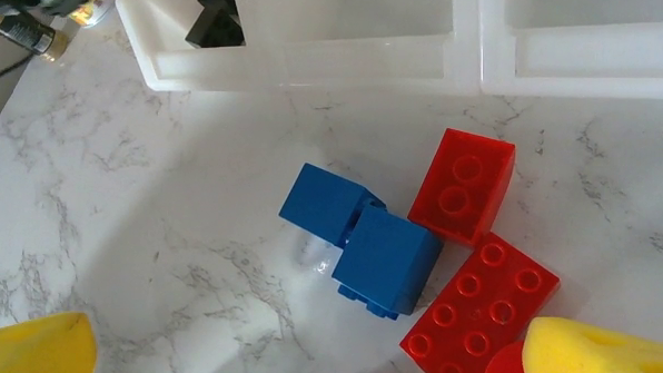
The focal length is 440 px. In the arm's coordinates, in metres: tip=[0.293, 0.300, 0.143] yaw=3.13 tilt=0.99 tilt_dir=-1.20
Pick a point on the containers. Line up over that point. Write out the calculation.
Containers: at (339, 66)
Where the gripper would land: (439, 360)
Offset right in the image ≈ -0.029 m
Offset up in the image ≈ 0.144 m
Image right, in the arm's axes = (cos(yaw), sin(yaw)) = (cos(3.13), sin(3.13)) = (-1.000, 0.012)
Image up, in the arm's axes = (-sin(yaw), cos(yaw)) = (-0.012, -1.000)
Move = offset right × image right + offset up × image up = -0.029 × (-1.000, 0.012) + 0.144 × (-0.012, -1.000) = (0.027, -0.144) m
Goal = tip + move = (0.293, 0.300) + (0.027, -0.144) = (0.320, 0.156) m
Distance to move = √(0.027² + (-0.144)²) = 0.147 m
Lined up already (within 0.02 m)? 0.147 ≥ 0.02, so no
